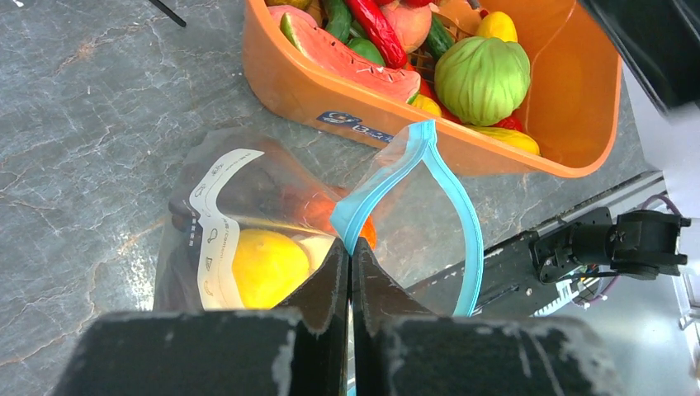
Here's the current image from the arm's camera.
Want the green cabbage seen at (482, 68) farther from the image centre? Push it from which side, right or left? left
Nudging the orange bin seen at (567, 111) so it sits further from the image's vertical centre line means moving it which way, left or right? right
